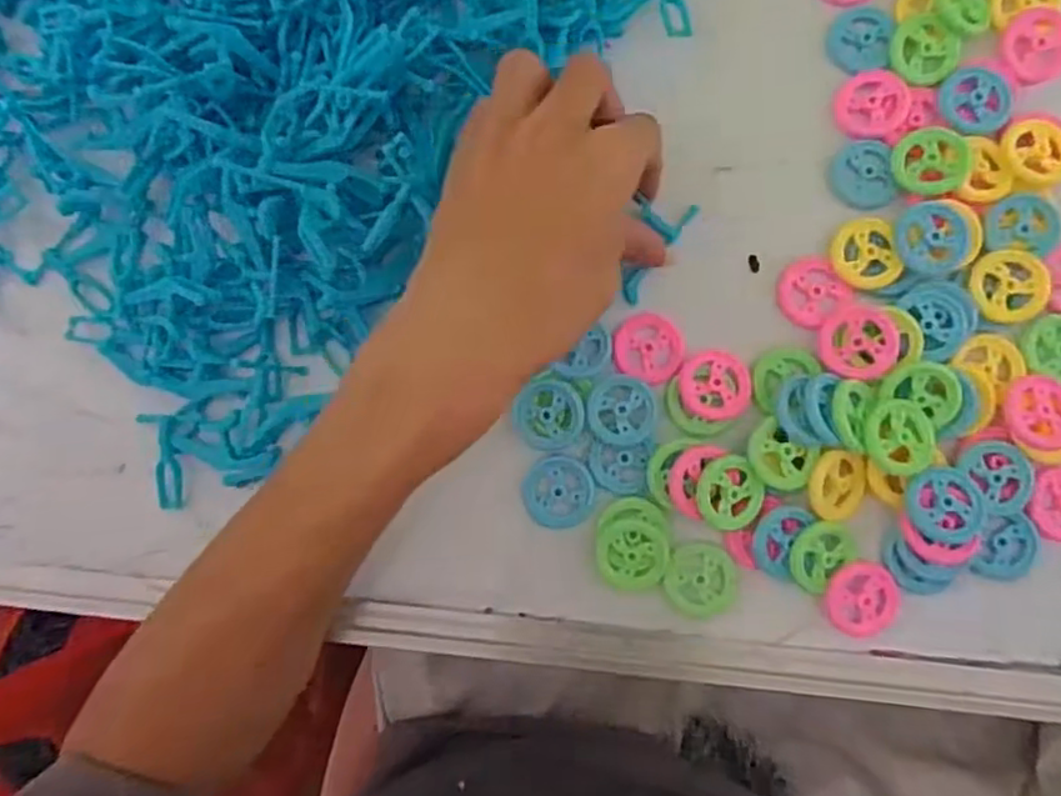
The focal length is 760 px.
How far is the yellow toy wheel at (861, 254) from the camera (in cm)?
31.5
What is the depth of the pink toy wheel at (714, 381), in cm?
31.3
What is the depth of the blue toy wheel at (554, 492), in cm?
31.7
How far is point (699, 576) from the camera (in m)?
0.304
